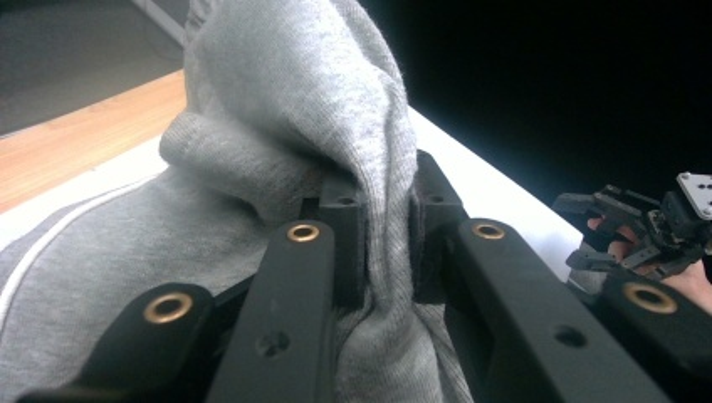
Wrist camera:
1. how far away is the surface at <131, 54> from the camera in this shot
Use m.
1.409 m.
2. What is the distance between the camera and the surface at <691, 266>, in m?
0.354 m.
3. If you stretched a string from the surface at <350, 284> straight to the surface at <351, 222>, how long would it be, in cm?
1.5 cm.
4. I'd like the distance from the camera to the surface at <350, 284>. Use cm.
8.8 cm.
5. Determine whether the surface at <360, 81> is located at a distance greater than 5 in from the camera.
Nope.
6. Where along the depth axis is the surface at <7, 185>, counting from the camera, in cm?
35.4 cm.
